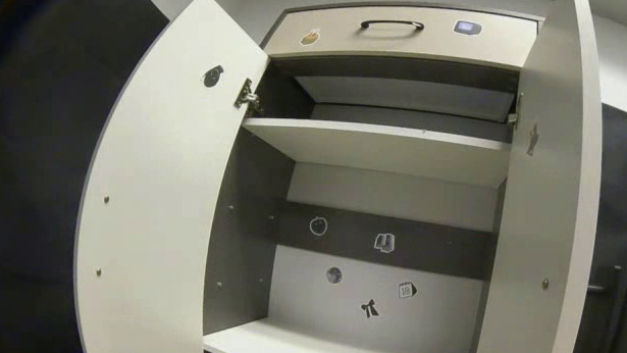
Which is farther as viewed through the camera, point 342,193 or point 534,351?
point 342,193

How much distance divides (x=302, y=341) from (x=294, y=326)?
10.6 cm

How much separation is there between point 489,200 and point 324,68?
48.8 cm

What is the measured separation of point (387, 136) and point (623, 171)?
99.2 centimetres

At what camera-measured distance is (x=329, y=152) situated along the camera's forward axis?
2.277 ft

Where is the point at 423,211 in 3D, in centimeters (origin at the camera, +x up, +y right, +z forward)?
(-9.0, 24.9, 70.8)

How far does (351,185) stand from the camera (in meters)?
0.791

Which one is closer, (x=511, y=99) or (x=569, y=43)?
(x=569, y=43)

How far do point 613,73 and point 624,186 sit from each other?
26.38 inches

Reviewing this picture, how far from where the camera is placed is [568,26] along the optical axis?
0.213 meters

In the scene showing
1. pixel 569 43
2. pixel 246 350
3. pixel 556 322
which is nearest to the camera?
pixel 556 322

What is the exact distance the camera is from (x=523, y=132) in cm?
35.1

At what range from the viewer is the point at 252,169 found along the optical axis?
0.661 metres

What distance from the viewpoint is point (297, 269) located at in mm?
784

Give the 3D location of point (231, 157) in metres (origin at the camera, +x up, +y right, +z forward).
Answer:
(0.042, -0.151, 0.587)

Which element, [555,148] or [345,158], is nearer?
[555,148]

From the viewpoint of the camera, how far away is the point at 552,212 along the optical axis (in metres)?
0.190

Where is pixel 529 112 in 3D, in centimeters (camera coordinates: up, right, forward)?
(10.2, 25.4, 33.5)

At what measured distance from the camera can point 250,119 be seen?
0.604 m

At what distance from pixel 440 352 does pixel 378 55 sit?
2.337 ft

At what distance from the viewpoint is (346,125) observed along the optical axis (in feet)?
1.741

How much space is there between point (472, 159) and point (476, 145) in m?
0.076

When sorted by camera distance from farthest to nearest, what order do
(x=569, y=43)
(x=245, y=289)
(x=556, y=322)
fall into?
(x=245, y=289), (x=569, y=43), (x=556, y=322)
